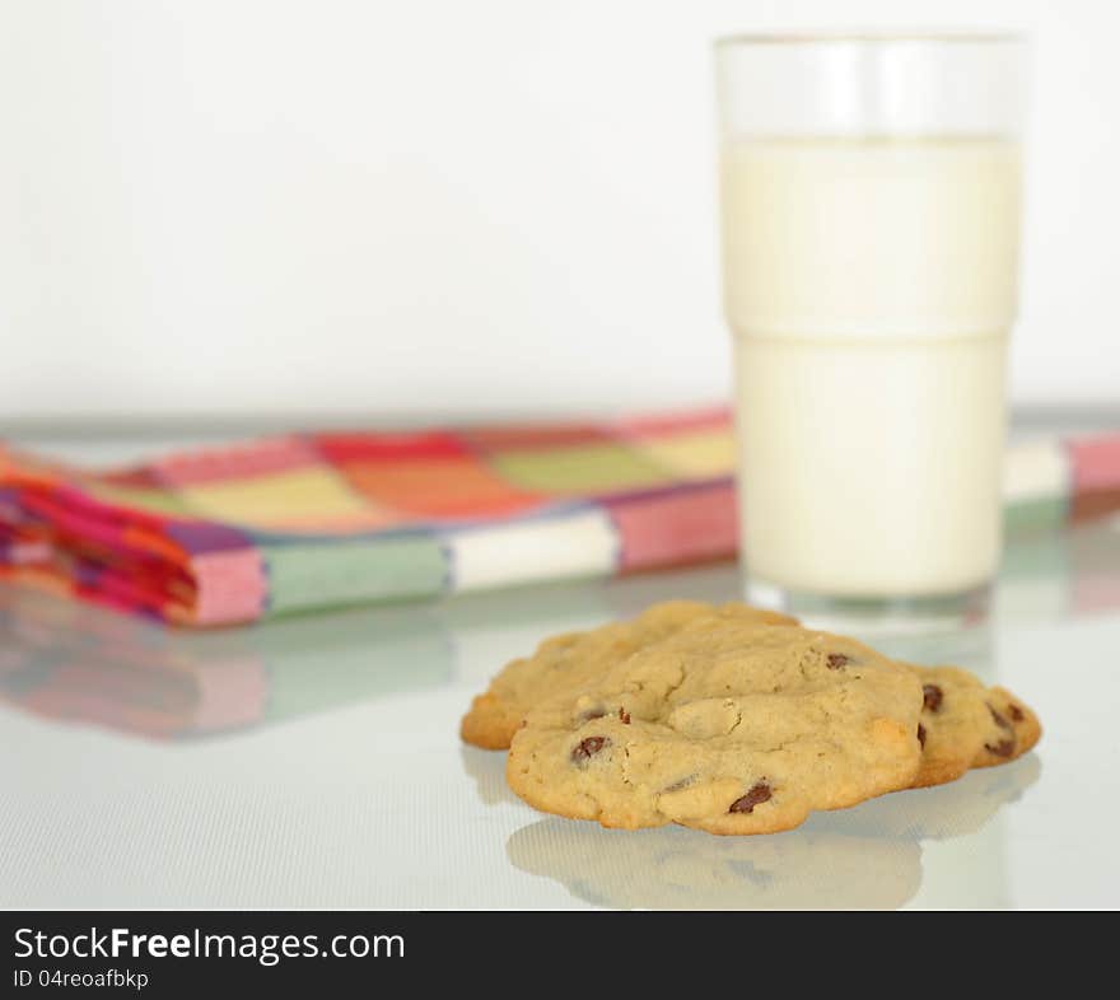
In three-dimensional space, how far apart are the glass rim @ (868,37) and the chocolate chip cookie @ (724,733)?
7.5 inches
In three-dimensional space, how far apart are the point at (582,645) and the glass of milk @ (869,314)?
4.7 inches
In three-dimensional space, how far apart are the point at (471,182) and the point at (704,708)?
18.7 inches
